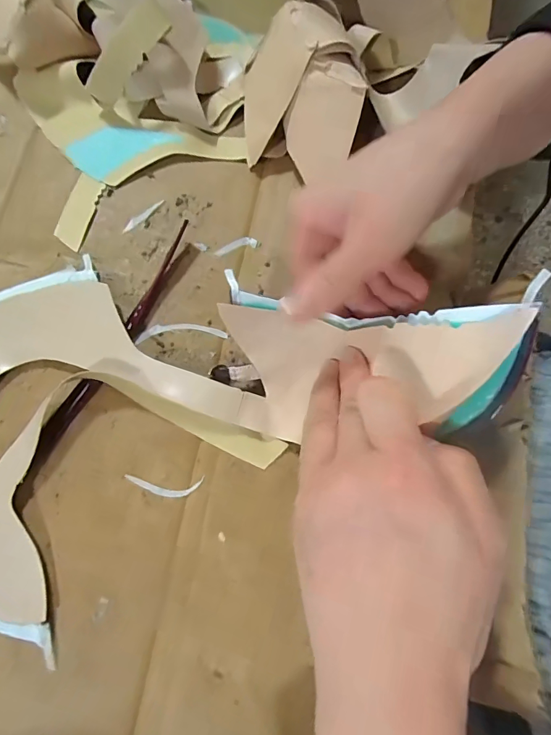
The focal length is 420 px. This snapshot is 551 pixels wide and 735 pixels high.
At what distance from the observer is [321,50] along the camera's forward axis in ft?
0.780

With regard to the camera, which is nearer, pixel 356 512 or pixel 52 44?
pixel 356 512

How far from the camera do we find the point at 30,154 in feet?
0.908

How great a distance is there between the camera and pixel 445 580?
0.477 feet

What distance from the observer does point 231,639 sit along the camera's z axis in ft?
0.708

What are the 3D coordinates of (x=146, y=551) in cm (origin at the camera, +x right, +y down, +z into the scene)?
(-6.9, 9.9, 22.3)

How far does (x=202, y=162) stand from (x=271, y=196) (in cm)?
5.3

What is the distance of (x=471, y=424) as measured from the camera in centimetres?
18.5

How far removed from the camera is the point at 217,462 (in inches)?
9.37

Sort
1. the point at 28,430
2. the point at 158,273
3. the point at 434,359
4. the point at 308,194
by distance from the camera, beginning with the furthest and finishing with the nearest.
the point at 158,273 > the point at 28,430 > the point at 308,194 > the point at 434,359

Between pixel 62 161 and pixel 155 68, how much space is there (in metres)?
0.086

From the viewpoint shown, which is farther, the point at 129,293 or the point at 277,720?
the point at 129,293

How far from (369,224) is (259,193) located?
0.405ft

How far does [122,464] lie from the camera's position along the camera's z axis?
236 millimetres

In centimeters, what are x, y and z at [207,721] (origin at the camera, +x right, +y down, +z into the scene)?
(-3.3, 17.3, 20.5)

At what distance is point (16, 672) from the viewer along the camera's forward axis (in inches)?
8.17

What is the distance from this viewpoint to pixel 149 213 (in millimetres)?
274

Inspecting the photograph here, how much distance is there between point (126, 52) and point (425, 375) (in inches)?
10.40

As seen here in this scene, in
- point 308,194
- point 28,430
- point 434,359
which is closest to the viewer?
point 434,359

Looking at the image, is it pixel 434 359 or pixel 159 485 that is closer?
pixel 434 359

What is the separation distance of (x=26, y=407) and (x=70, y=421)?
0.095 feet

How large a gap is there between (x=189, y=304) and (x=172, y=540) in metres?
0.138

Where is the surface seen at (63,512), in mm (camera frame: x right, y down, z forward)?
(-116, 80, 228)
